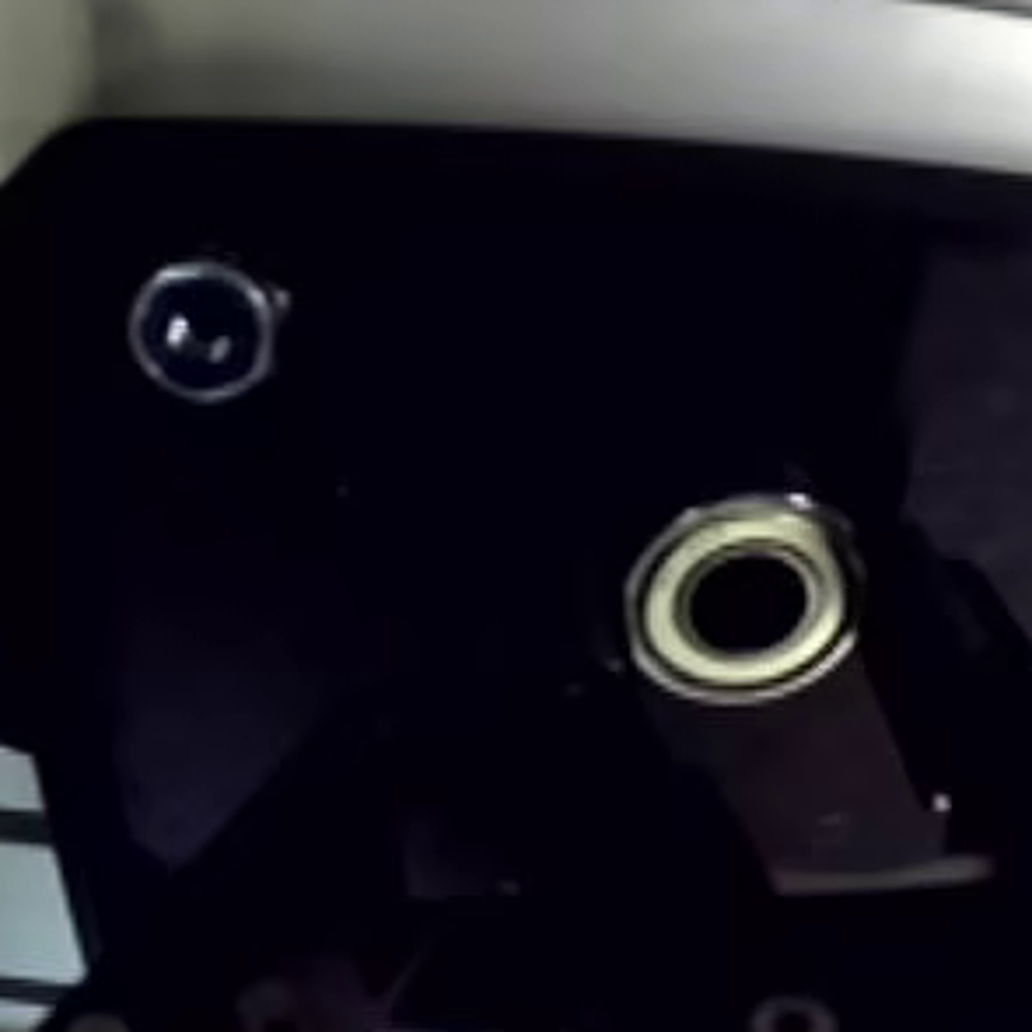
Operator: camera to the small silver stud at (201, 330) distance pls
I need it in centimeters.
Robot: 15.4 cm or so.
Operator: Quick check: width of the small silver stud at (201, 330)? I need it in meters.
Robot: 0.017 m or so.
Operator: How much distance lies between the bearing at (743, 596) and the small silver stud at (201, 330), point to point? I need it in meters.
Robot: Somewhere around 0.079 m.
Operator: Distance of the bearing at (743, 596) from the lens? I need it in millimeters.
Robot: Around 177 mm.
